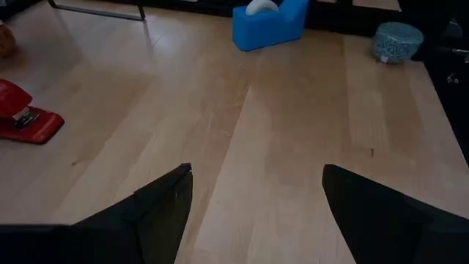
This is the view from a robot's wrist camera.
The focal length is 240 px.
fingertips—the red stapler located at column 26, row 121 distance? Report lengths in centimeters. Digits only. 28.0
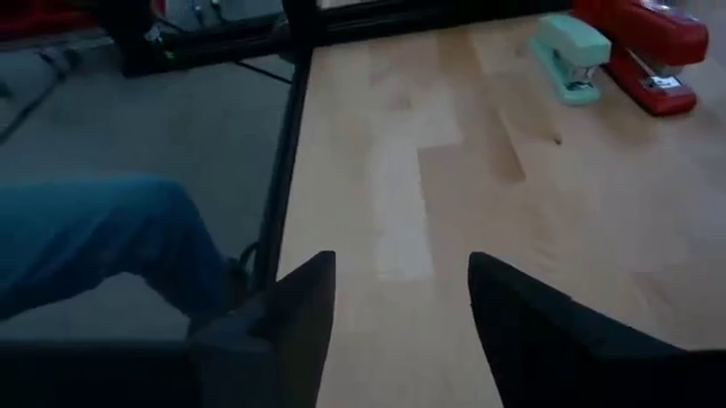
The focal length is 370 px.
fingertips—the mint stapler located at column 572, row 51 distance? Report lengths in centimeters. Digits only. 32.9
